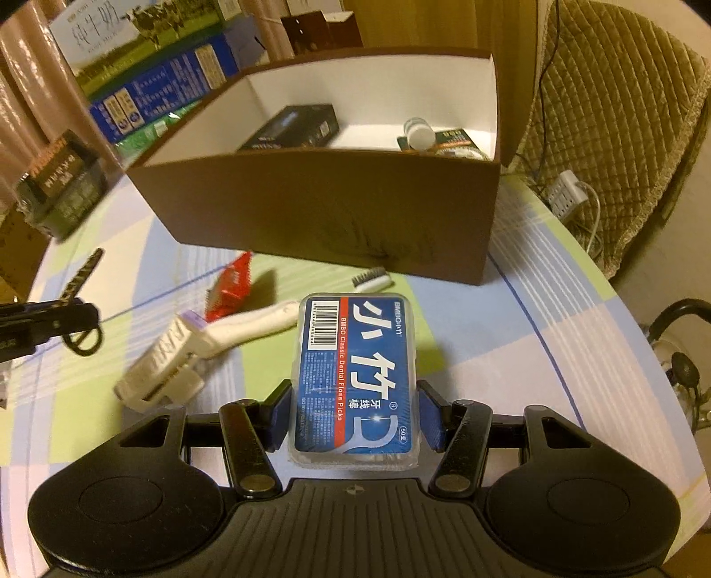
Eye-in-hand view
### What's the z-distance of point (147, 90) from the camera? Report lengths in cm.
Somewhere near 35.8 cm.

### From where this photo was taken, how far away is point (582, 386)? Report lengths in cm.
18.7 cm.

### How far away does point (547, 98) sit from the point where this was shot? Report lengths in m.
Its depth is about 0.571 m.

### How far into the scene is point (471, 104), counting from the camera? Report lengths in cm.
32.6 cm or so.

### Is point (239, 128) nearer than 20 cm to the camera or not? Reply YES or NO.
NO

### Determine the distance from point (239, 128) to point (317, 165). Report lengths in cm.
Just about 29.4 cm.

